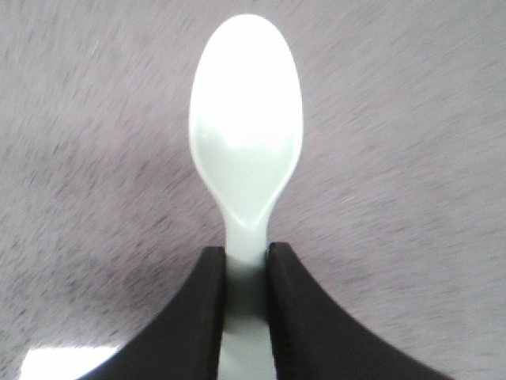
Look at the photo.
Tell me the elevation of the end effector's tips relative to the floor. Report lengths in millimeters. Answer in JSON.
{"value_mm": 140}
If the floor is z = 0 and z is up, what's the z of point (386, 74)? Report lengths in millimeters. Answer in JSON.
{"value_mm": 0}
